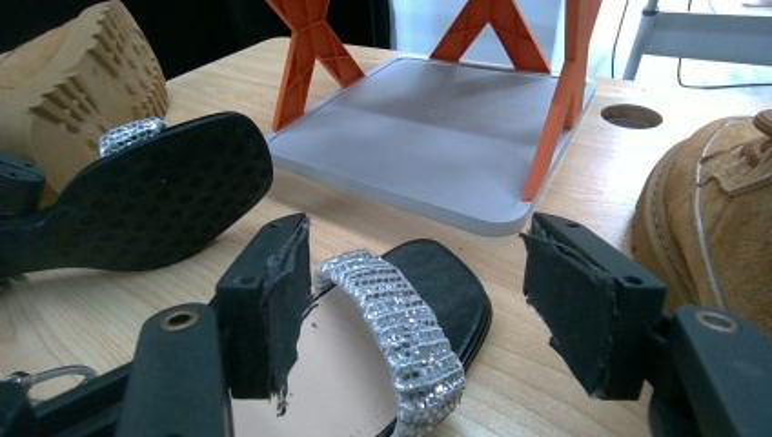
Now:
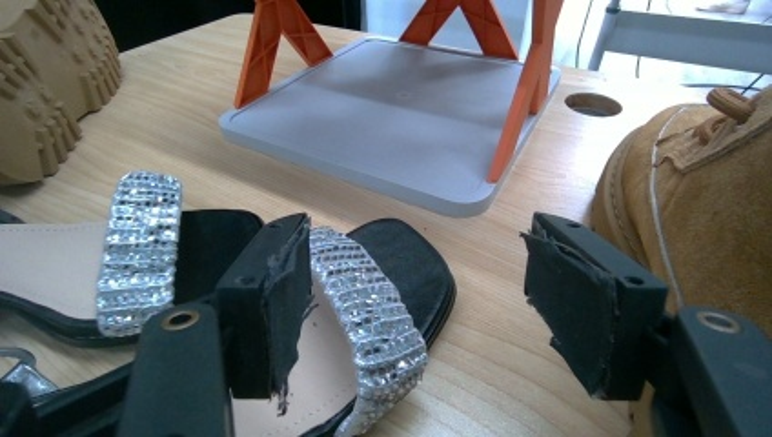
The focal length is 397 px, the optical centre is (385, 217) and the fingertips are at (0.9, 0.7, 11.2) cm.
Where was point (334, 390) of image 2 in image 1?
[374, 412]
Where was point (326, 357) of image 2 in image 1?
[365, 379]
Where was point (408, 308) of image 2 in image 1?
[445, 331]
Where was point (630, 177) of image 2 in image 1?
[673, 196]
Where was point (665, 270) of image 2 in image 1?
[714, 297]
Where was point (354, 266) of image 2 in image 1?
[391, 290]
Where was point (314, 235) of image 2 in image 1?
[351, 259]
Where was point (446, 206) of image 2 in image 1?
[482, 226]
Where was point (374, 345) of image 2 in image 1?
[413, 369]
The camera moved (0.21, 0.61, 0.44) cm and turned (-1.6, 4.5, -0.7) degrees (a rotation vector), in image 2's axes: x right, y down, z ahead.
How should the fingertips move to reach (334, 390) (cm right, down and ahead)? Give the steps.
Match in image 1: (374, 412)
Lens distortion: small
With the camera's turn undone = (374, 412) rotated by (1.6, -4.5, 0.7) degrees = (341, 399)
Parallax in y = 399 − 390 = 9 px, too small to triangulate
Depth by eye ≈ 15.6 cm
Right of the camera = (x − centre x) × depth / focal length = (334 − 385) × 15.6 / 397 = -2.0 cm
Down from the camera = (y − centre y) × depth / focal length = (390 − 217) × 15.6 / 397 = 6.8 cm
Offset = (right, down, depth) − fingertips = (-2.0, 6.8, 15.6) − (0.9, 0.7, 11.2) = (-2.9, 6.1, 4.4) cm
Would closing now pinch that exact spot? no
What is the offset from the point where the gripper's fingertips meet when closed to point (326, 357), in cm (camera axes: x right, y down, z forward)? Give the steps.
Match in image 1: (365, 379)
Lens distortion: small
With the camera's turn undone = (365, 379) rotated by (1.6, -4.5, 0.7) degrees = (332, 367)
Parallax in y = 367 − 357 = 10 px
Pixels from centre = 367 − 217 = 150 px
Depth = (focal length × move down − pixels from centre × move ahead) / parallax = (397 × 0.61 − 150 × 0.44) / 10 = (242.17 − 66) / 10 = 176.17 / 10 = 17.6 cm
Right of the camera = (x − centre x) × depth / focal length = (326 − 385) × 17.6 / 397 = -2.6 cm
Down from the camera = (y − centre y) × depth / focal length = (357 − 217) × 17.6 / 397 = 6.2 cm
Offset = (right, down, depth) − fingertips = (-2.6, 6.2, 17.6) − (0.9, 0.7, 11.2) = (-3.5, 5.5, 6.4) cm
Would closing now pinch that exact spot? no
